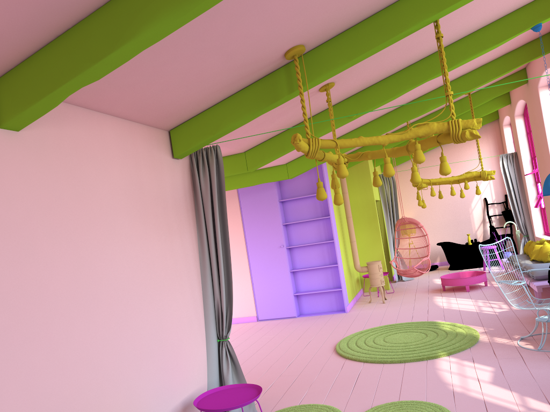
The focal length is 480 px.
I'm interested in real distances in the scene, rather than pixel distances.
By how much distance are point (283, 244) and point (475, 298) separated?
3.67 metres

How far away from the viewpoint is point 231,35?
3463mm

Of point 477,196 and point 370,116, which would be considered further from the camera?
point 477,196

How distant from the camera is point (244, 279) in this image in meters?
9.74

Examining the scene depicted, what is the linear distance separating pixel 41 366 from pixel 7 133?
142 centimetres

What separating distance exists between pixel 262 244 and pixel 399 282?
166 inches

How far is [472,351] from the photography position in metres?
5.65

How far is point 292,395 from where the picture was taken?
5.12 metres

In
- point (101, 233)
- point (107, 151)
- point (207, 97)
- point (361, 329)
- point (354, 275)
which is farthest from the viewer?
point (354, 275)

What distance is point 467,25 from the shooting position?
5.41 meters

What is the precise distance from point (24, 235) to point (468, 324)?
606 cm

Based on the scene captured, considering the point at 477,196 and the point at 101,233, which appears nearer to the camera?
the point at 101,233

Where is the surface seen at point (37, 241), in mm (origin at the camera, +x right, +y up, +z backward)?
(-1484, -185, -2975)

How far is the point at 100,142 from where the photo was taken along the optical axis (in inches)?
146

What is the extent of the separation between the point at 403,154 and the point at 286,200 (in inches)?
188

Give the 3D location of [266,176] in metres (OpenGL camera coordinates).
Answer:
(-0.16, 0.65, -8.72)

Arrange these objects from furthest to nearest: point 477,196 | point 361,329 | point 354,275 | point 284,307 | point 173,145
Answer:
point 477,196, point 354,275, point 284,307, point 361,329, point 173,145

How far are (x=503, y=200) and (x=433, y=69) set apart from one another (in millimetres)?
8637

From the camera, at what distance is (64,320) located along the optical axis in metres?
3.08

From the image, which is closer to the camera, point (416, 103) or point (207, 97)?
point (207, 97)

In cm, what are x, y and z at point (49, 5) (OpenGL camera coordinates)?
(-115, 105, -244)

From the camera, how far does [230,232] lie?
9815 mm

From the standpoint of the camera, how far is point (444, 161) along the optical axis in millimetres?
4192
